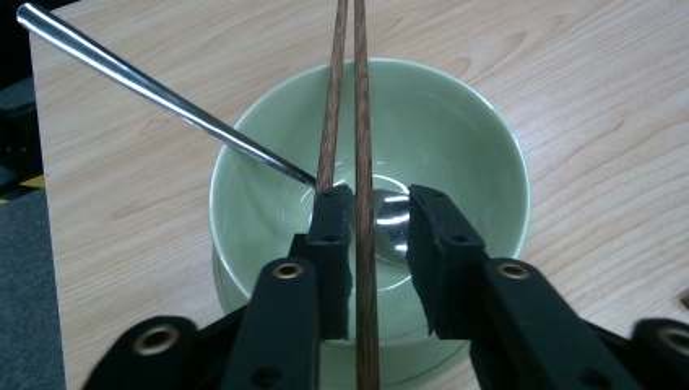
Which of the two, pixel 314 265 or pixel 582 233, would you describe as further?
pixel 582 233

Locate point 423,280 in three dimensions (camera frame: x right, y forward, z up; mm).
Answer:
(21, 90, -22)

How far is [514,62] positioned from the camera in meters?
0.244

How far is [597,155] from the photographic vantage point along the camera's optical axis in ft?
0.680

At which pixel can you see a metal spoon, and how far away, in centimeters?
(163, 93), 13.2 centimeters

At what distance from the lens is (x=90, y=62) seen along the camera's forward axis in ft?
0.393

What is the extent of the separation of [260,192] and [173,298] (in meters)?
0.080

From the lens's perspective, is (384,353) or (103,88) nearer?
(384,353)

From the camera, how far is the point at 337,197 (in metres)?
0.099

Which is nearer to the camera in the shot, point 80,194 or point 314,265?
point 314,265

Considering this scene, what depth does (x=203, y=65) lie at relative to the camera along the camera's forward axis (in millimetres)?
265

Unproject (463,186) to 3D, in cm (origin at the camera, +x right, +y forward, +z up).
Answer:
(5.7, 16.6, 0.4)

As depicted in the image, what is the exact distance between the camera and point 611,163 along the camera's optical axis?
204mm

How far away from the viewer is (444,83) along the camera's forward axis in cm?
15.3

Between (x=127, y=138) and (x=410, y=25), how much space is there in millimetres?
221

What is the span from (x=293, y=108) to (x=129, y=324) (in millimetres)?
142

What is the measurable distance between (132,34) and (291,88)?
8.51 inches

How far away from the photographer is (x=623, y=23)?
0.253 meters
